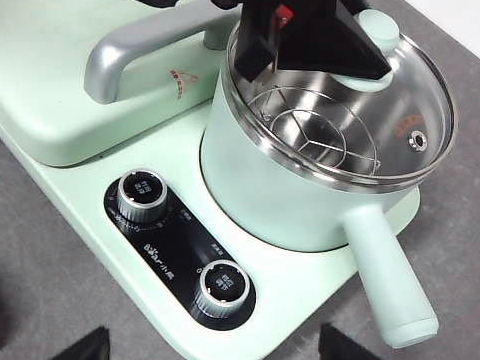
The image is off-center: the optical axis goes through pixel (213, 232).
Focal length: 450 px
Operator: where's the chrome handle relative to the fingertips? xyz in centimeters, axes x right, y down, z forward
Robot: (-5.5, -15.5, 17.4)
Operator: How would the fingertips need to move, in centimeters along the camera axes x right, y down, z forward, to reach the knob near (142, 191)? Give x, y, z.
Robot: (-4.9, -5.7, 18.1)
